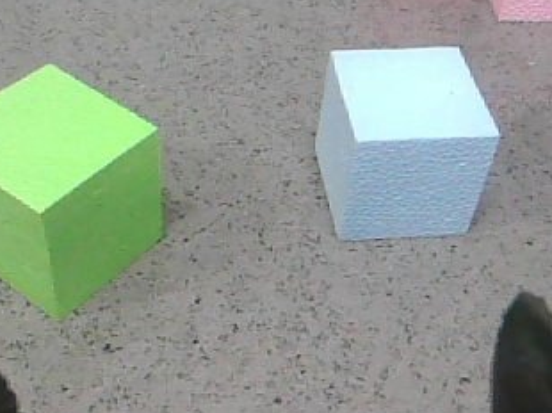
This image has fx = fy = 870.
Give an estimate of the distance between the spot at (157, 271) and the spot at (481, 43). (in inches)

9.5 in

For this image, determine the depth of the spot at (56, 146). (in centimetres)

31.9 cm

